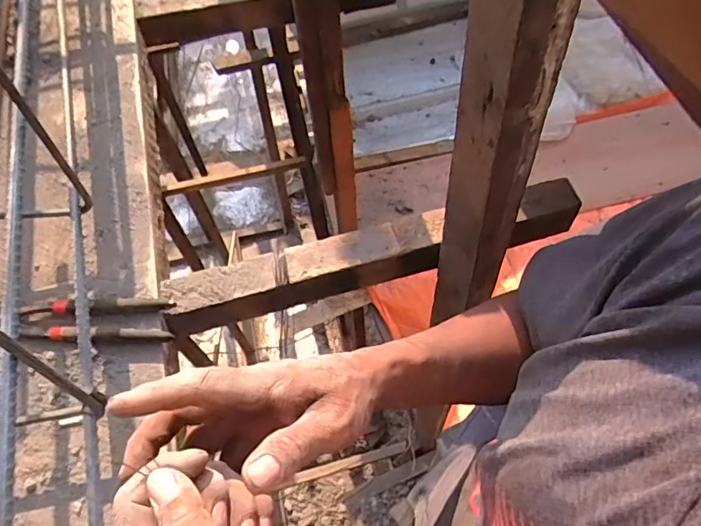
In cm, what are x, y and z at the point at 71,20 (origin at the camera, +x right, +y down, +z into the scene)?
(-45.3, -39.4, 83.1)

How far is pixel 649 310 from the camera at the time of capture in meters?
0.27

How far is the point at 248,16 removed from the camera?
2.985 ft

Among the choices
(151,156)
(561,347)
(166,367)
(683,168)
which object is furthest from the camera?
(683,168)

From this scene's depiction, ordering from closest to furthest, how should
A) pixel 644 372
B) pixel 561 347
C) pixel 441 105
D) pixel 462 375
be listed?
pixel 644 372, pixel 561 347, pixel 462 375, pixel 441 105

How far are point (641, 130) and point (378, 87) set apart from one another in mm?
999

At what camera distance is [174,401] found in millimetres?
282

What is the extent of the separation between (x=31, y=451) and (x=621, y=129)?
6.598 feet

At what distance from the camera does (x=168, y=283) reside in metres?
0.62

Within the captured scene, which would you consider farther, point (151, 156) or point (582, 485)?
point (151, 156)

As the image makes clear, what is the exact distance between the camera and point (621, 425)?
0.817 ft

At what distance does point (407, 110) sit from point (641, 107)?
85.9 centimetres

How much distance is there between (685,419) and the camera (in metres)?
0.22

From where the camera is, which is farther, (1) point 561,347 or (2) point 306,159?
(2) point 306,159

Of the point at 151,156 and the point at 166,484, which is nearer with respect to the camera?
the point at 166,484

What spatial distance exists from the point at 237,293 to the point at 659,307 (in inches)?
17.70

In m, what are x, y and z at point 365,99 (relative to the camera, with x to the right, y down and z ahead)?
(0.062, -0.677, 2.146)

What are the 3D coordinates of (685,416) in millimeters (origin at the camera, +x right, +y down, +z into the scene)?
(141, 65, 223)

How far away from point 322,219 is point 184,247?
0.75 m

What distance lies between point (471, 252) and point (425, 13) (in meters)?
2.04

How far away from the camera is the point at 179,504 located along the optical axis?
0.26 m

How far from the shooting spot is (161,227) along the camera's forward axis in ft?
2.21

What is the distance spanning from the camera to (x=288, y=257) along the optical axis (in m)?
0.63
